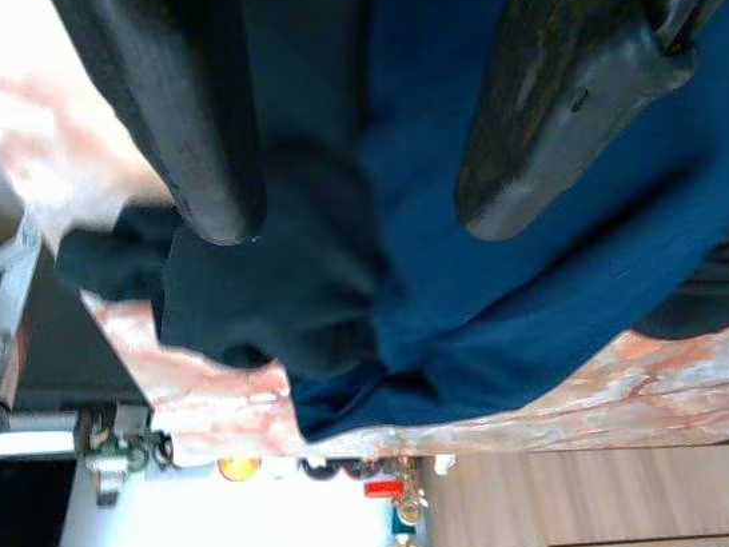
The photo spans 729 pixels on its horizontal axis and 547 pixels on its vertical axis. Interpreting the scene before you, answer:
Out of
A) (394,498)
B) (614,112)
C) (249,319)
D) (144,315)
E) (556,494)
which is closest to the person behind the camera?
(614,112)

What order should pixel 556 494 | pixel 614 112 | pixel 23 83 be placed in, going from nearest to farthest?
pixel 614 112
pixel 23 83
pixel 556 494

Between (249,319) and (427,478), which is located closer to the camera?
(249,319)

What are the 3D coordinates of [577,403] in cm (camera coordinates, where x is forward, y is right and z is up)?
(58.8, 23.4, -14.4)

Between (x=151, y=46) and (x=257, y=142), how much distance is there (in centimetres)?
4.1

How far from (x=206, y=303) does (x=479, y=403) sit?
0.478 feet

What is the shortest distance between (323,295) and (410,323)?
51 millimetres

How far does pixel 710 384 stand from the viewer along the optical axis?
0.564 meters

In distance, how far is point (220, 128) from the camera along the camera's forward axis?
0.067 meters

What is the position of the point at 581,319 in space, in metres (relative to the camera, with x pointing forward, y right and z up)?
(0.228, 0.092, -0.020)

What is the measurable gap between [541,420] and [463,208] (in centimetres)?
62.2

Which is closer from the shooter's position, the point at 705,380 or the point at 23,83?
the point at 23,83

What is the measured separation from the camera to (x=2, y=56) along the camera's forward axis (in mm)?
162

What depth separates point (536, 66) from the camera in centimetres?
6.7

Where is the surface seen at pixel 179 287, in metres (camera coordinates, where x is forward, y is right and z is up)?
(0.216, -0.076, -0.006)

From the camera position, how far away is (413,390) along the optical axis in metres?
0.287

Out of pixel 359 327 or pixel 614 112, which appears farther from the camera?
pixel 359 327

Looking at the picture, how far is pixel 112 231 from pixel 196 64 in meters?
0.201

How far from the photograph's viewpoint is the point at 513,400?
0.877 ft

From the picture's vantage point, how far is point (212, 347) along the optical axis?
0.765ft

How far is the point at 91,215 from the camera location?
0.761 feet

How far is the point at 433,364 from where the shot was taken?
0.273 metres
